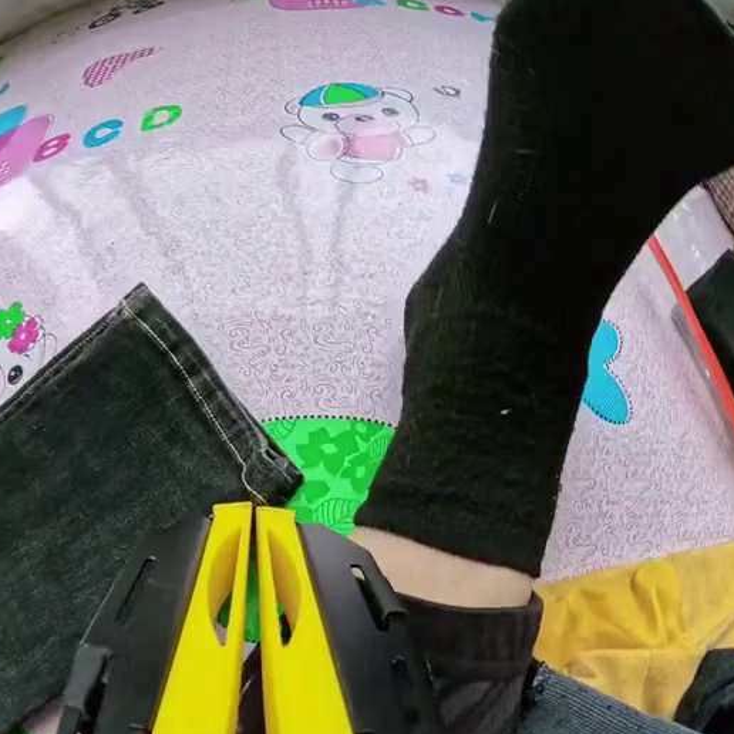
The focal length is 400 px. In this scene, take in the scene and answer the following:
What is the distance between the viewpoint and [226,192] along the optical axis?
17.43 inches

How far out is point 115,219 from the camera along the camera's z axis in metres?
0.419

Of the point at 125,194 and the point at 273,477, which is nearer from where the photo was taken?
the point at 273,477

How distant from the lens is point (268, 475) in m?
0.305

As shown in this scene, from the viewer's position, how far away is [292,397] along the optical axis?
34.9 cm

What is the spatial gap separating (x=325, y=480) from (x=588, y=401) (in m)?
0.277

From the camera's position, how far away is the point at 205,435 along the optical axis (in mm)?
309

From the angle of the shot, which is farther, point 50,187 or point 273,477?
point 50,187

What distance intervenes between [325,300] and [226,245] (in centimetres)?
12.4

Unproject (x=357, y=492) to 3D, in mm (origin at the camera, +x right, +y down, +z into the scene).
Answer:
(-6, 101, 319)

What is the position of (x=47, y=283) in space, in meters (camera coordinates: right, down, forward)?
(-0.354, -0.128, 0.377)

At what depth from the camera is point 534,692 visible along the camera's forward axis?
0.602 feet

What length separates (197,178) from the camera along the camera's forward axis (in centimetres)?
45.0

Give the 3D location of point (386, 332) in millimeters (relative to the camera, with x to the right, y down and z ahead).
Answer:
(18, -33, 387)

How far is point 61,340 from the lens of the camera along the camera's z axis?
0.348 metres

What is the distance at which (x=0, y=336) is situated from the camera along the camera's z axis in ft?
1.133

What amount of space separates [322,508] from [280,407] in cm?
9.5

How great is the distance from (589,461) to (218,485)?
350 millimetres

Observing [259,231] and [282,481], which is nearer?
[282,481]

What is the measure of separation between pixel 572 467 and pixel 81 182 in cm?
66.6
